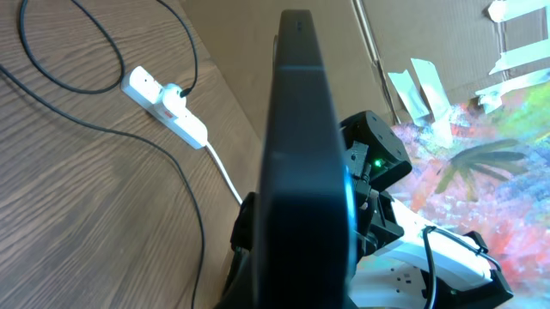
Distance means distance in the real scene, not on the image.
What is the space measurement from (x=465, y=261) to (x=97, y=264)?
47.8cm

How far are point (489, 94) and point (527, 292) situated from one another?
1016 millimetres

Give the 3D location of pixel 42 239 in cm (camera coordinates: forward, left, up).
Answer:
(31.0, 26.2, -9.5)

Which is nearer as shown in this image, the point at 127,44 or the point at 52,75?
the point at 52,75

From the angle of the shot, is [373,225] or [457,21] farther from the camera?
[457,21]

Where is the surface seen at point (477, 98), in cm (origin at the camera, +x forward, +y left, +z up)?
(80.9, -58.9, 16.6)

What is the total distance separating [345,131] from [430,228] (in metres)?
0.191

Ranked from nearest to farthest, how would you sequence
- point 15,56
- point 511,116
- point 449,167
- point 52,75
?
point 15,56 < point 52,75 < point 511,116 < point 449,167

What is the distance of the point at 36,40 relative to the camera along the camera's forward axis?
1.241ft

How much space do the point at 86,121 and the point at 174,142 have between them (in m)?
0.175

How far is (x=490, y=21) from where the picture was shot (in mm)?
701

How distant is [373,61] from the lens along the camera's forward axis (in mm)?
790

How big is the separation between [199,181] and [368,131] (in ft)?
1.430

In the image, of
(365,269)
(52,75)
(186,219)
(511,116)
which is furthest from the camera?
(511,116)

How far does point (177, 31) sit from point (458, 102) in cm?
81.7

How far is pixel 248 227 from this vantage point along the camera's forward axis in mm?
224

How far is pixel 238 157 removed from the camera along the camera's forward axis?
0.787 m

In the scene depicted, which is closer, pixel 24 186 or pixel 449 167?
pixel 24 186

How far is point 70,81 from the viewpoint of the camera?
403mm

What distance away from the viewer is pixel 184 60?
2.293 feet

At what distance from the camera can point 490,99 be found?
2.630 ft

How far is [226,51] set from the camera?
0.825 metres

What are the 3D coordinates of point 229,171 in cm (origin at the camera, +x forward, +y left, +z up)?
(71.9, 12.0, -4.2)
